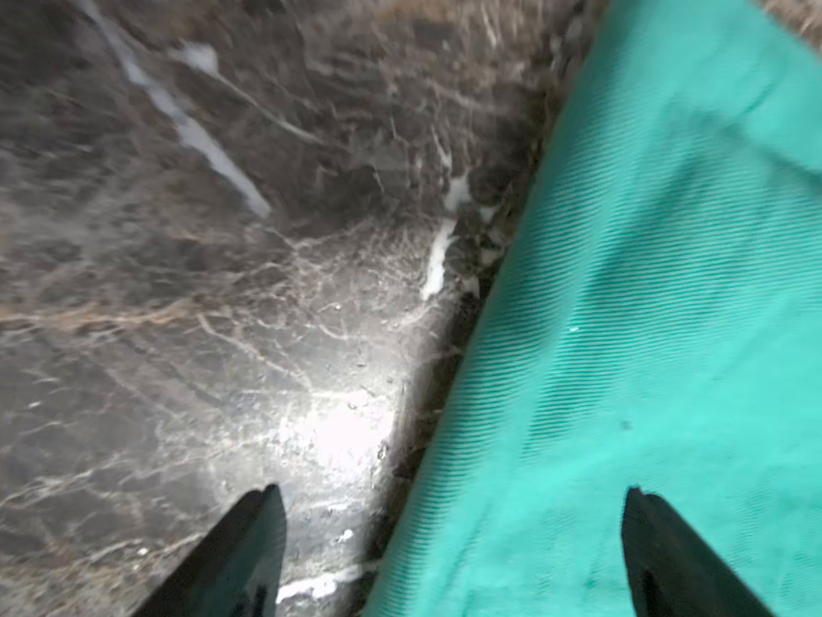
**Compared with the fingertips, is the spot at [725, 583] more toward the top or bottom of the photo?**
bottom

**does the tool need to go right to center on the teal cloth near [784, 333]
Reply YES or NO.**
YES

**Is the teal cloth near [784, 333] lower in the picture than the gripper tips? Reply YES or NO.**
NO

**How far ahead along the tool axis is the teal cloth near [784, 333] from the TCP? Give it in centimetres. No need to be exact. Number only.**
6

